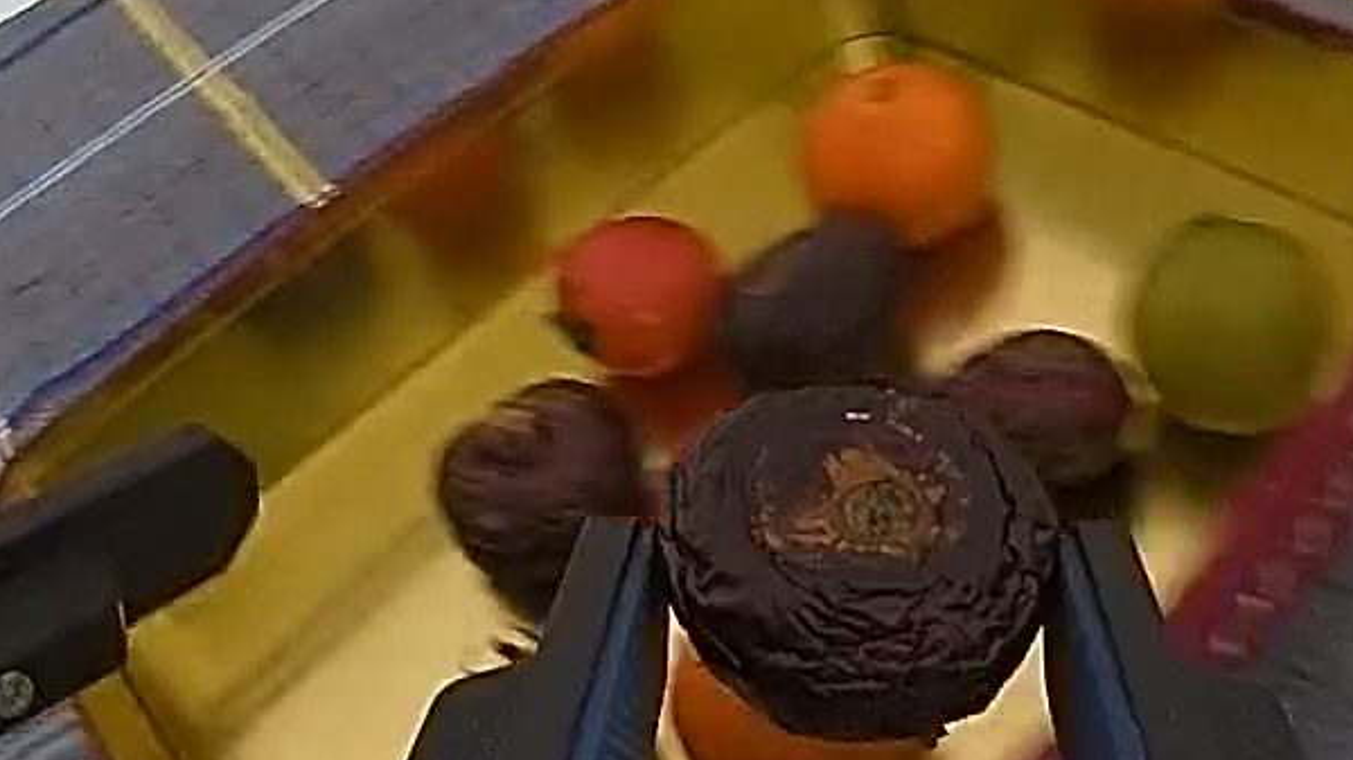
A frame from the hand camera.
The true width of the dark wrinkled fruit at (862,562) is 3 centimetres.
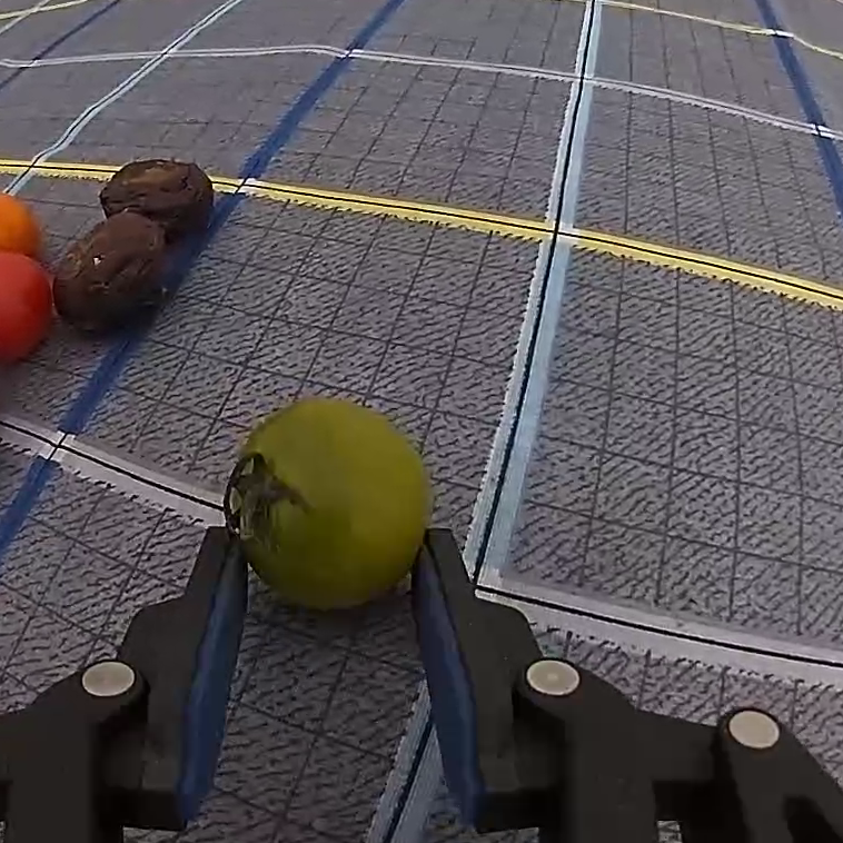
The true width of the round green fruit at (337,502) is 3 centimetres.
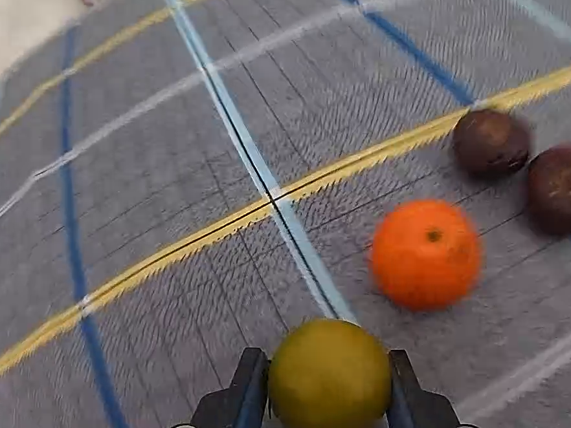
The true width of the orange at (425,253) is 4 centimetres.
